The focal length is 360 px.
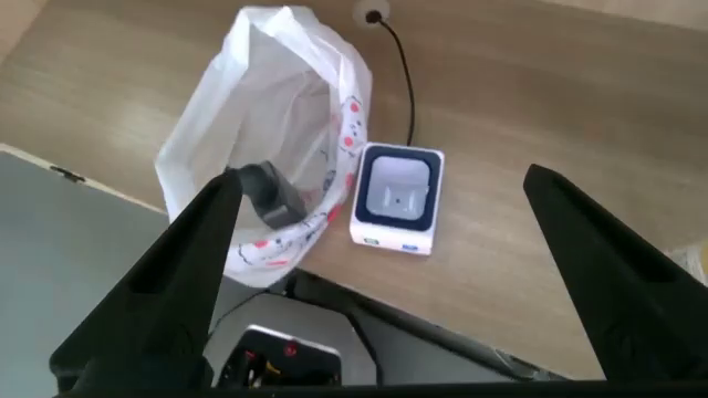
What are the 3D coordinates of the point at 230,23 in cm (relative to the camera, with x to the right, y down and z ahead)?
(-19.8, -28.7, 59.0)

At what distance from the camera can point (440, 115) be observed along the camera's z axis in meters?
0.49

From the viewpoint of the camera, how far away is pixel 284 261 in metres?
0.42

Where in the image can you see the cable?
(407, 76)

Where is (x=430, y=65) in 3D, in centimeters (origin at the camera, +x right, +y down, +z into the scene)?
(11.3, -18.8, 51.3)

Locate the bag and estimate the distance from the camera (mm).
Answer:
(221, 132), 492 mm

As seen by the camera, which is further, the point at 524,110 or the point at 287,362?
the point at 287,362

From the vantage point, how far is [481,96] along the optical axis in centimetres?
48.5

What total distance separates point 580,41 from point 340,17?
34.6cm

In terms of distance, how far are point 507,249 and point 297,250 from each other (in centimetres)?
24.6

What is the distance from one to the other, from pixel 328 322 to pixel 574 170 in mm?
715

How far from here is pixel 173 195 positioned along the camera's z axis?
1.293ft

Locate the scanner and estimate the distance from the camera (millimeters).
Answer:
(395,199), 397 millimeters

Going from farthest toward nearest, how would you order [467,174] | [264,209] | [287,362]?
[287,362] → [467,174] → [264,209]

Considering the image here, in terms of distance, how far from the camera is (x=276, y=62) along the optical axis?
499 mm

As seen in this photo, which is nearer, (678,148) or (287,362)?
(678,148)

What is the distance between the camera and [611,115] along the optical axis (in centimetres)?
45.2

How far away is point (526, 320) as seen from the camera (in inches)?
15.63

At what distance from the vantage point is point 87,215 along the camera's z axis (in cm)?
136.6

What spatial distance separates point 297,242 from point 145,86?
383 mm
